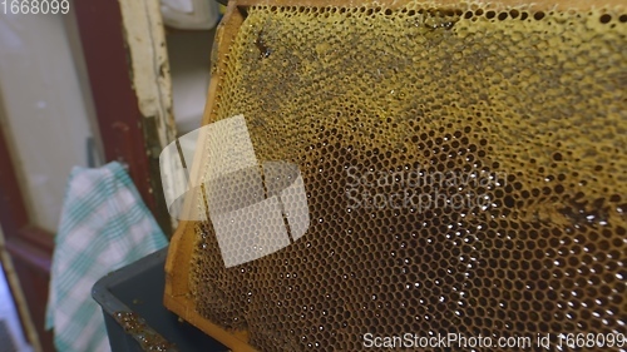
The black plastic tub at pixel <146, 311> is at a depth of 43 centimetres.
